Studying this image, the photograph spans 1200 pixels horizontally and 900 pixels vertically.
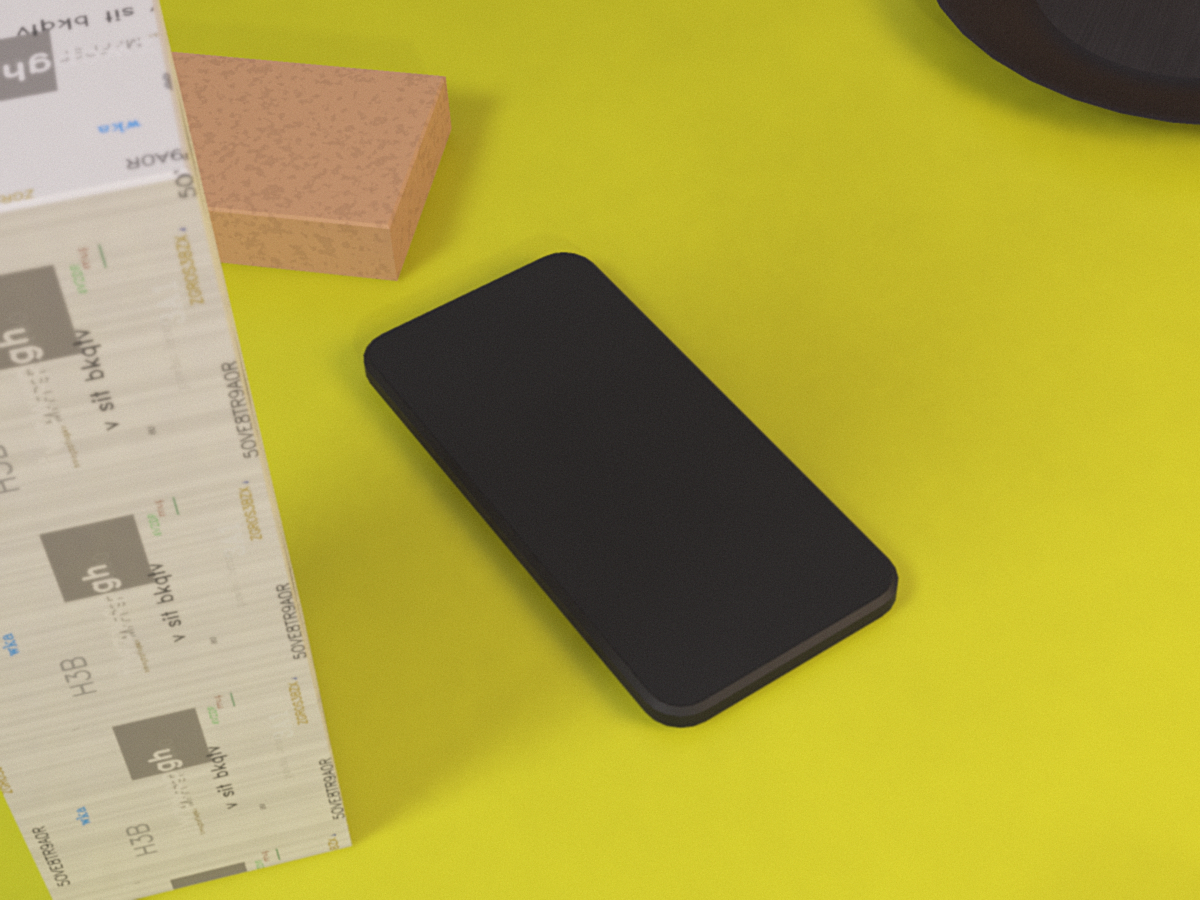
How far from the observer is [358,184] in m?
0.578

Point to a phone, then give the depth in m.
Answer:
(630, 487), 0.516 m

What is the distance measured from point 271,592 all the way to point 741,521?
0.158 meters

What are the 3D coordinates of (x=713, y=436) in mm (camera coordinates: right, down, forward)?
(30, -4, 527)

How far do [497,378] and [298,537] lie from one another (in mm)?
70

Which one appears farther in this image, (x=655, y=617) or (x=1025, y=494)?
(x=1025, y=494)

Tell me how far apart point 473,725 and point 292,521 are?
8.2cm

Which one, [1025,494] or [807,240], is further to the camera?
[807,240]

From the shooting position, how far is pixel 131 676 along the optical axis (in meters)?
0.392

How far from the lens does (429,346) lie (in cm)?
55.2

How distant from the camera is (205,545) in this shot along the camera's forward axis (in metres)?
0.370

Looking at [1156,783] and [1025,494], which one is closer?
[1156,783]

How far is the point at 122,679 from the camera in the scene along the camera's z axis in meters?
0.392

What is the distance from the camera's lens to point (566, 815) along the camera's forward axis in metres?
0.462

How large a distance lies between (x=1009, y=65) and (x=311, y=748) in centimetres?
32.3

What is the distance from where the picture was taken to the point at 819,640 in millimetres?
484

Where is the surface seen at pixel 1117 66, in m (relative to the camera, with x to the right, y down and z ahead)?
(0.162, -0.120, 0.628)

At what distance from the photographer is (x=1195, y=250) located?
1.904 ft
